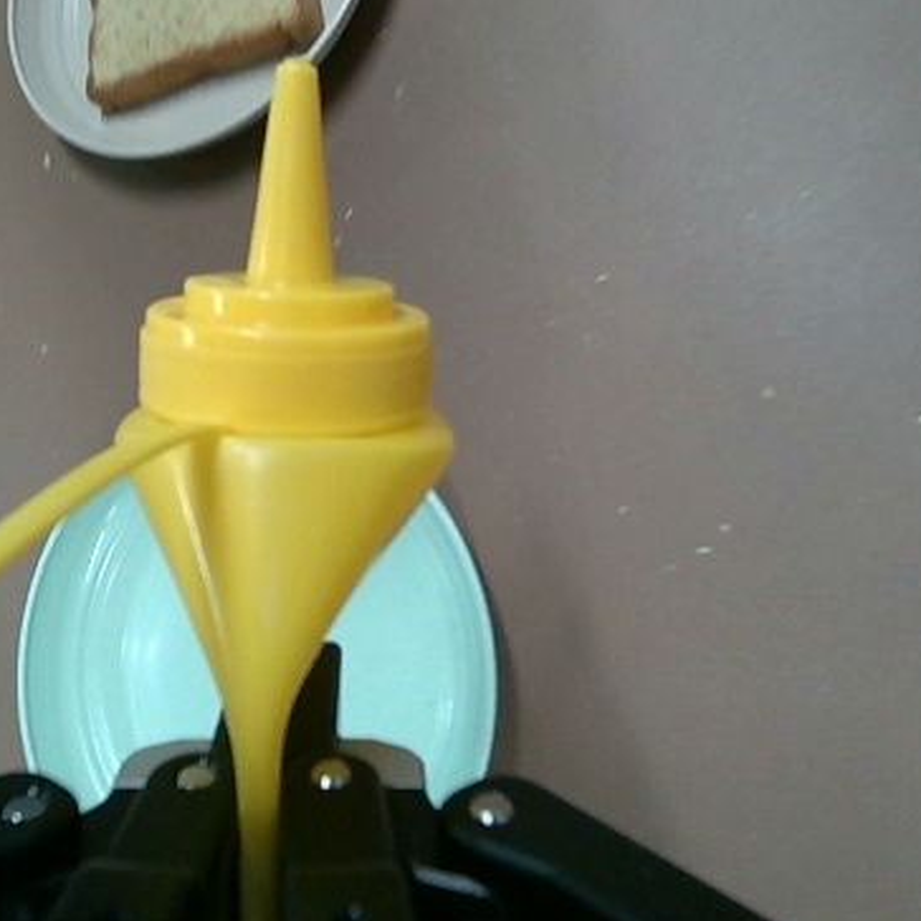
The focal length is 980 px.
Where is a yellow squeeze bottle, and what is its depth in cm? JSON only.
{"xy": [292, 358], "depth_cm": 11.7}
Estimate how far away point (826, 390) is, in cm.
31.2
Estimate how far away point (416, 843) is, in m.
0.111
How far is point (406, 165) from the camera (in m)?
0.395
